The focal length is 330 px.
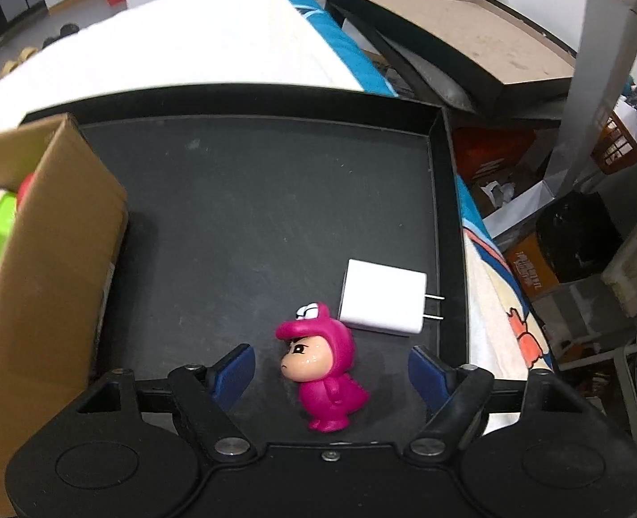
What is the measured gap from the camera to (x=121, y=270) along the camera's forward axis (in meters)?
0.20

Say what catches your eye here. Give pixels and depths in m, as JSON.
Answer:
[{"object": "black tray", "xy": [250, 226], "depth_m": 0.217}, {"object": "white charger", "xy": [382, 304], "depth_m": 0.182}]

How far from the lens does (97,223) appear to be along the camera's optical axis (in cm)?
15.7

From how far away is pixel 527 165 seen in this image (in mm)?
606

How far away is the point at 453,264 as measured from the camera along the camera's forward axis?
0.19m

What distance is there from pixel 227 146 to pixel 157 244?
0.09m

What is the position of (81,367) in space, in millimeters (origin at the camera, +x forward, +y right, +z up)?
(139, -129, -57)

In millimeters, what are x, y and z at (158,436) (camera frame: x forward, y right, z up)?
(53, -31, -34)

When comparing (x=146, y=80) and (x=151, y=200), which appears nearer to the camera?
(x=151, y=200)

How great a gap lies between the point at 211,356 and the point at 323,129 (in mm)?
185

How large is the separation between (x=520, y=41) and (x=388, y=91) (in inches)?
16.44

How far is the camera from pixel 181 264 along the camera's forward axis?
0.20 meters

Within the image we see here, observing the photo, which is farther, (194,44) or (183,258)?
(194,44)

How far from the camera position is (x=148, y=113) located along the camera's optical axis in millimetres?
249

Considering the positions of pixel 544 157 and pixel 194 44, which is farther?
pixel 544 157

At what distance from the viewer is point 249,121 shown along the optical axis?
25.2 cm

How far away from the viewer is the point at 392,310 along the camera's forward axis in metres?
0.18
